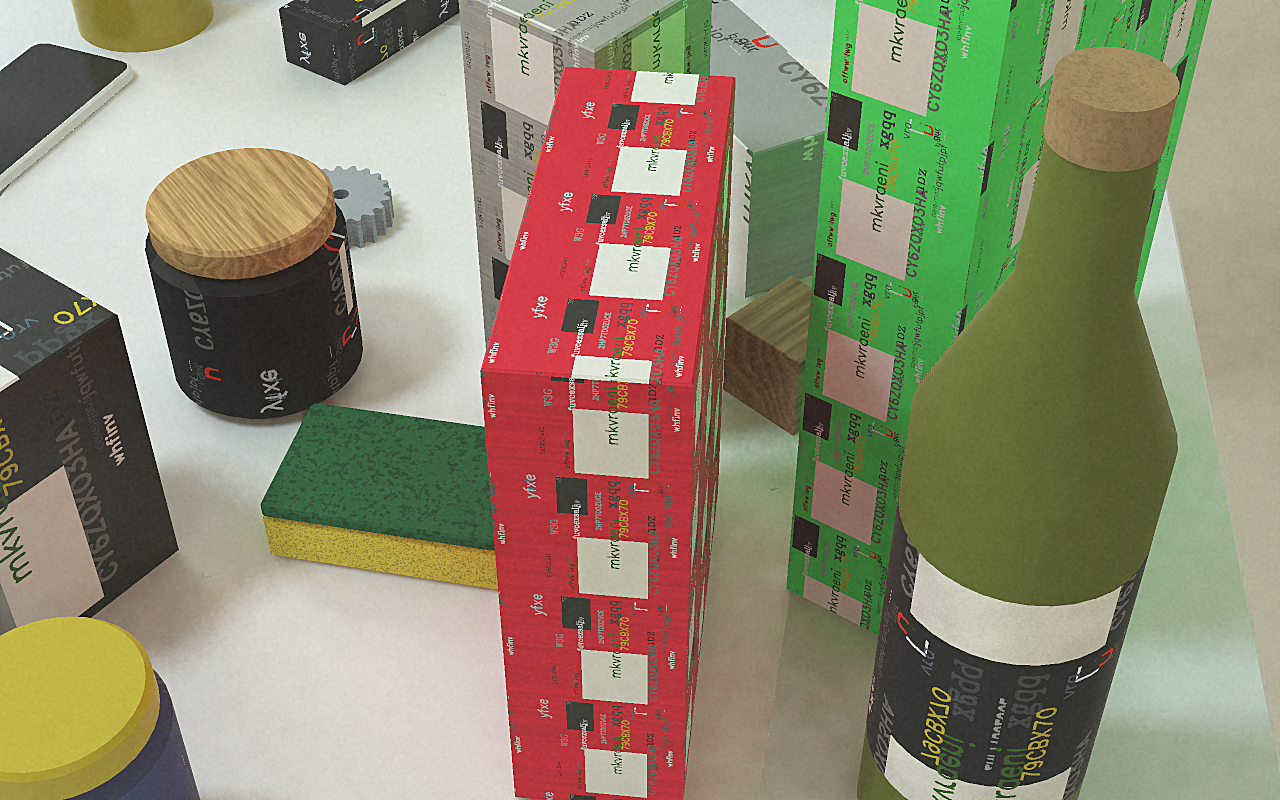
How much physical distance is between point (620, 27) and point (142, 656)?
0.28 metres

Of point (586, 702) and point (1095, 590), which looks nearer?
point (1095, 590)

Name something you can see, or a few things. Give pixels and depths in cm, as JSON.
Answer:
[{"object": "sponge", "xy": [385, 496], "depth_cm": 69.8}, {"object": "jar", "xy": [254, 282], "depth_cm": 72.2}]

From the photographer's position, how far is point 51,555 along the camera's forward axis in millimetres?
655

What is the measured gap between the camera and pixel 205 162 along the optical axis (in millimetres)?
759

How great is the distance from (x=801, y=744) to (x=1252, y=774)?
164mm

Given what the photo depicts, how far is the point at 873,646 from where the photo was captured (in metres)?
0.68

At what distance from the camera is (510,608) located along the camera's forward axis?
0.56 meters

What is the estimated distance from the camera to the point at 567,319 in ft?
1.66

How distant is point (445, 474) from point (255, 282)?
0.11 m

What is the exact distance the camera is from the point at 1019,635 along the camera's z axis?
506 mm

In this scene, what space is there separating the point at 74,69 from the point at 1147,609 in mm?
653

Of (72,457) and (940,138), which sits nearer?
(940,138)

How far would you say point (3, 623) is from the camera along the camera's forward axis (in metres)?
0.66

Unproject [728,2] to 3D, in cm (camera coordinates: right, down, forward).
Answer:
(4.5, -20.3, 88.4)

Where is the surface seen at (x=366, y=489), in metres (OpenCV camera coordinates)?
(-0.110, 0.036, 0.701)

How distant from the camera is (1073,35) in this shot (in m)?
0.55
